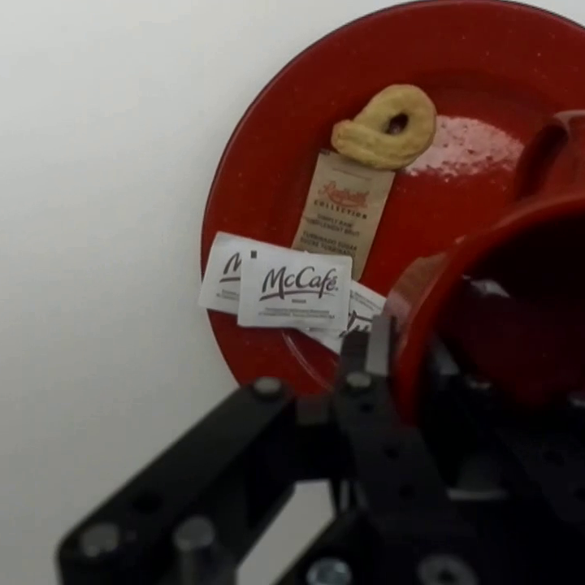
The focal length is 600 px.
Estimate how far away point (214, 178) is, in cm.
31.7
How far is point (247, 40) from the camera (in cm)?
32.4
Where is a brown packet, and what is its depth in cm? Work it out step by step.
Position in the image: (348, 192)
Opposite edges: (328, 252), (357, 163)
Size in pixels = sqrt((357 - 328)^2 + (252 - 163)^2) = 94 px
Actual size: about 5.2 cm
Distance from the camera = focal length * actual size / size in pixels = 600 * 5.2 / 94 = 33.2 cm
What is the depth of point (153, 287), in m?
0.351
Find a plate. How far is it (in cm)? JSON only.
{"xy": [507, 63], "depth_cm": 30.7}
